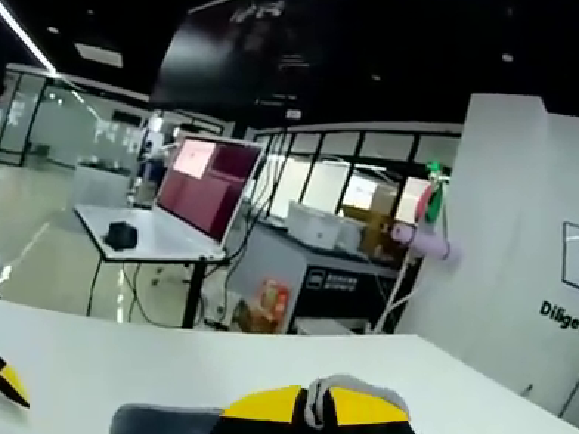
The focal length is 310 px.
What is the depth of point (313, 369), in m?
0.57
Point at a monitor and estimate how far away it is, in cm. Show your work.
Pixel: (211, 169)
Opposite edges: (187, 223), (225, 139)
Apparent size = sqrt((225 - 187)**2 + (223 - 139)**2) = 92 px
Actual size ~ 21.8 cm
Distance from the camera = focal length * actual size / apparent size = 310 * 21.8 / 92 = 73.5 cm
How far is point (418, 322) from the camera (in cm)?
249.9
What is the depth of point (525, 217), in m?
2.01
